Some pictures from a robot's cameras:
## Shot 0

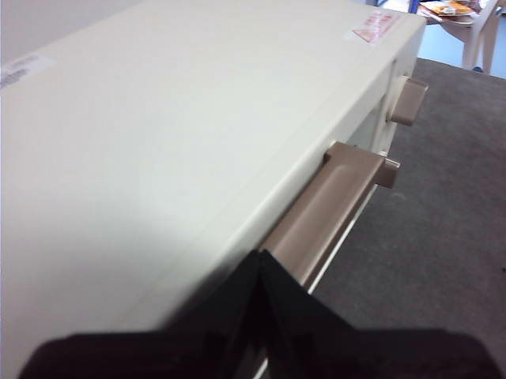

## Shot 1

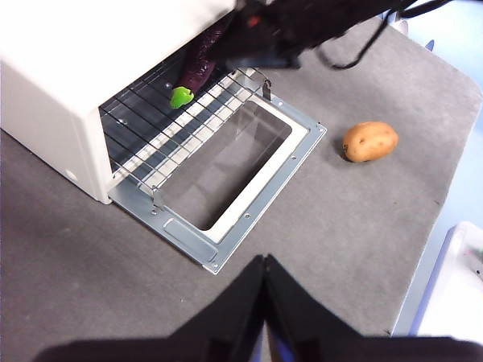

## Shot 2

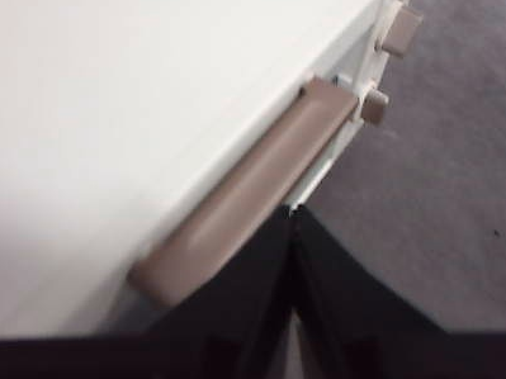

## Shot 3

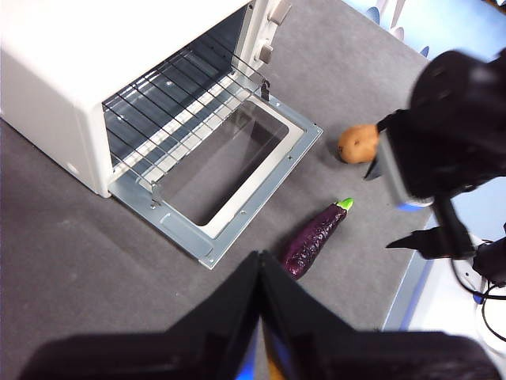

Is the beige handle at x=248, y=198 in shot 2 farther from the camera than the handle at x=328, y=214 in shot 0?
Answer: Yep
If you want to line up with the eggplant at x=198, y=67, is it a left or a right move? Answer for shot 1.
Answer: Left
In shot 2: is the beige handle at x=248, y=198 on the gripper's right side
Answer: Nope
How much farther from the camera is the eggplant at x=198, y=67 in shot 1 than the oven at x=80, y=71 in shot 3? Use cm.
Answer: 16.0 cm
